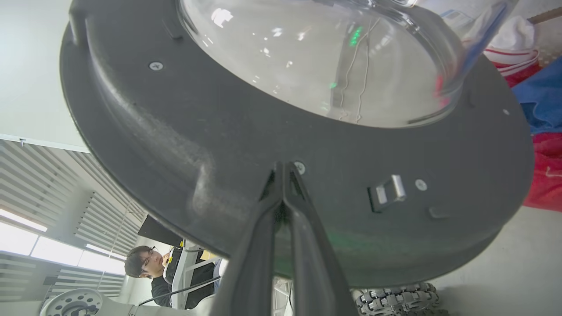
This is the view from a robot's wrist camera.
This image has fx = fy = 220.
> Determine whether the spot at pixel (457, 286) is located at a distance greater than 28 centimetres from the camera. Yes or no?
Yes
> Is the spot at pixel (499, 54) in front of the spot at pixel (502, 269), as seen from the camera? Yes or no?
Yes
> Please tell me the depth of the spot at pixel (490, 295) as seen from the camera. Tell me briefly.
About 42.6 centimetres from the camera.
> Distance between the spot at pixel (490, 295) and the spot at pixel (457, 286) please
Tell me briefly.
Roughly 7.5 centimetres.
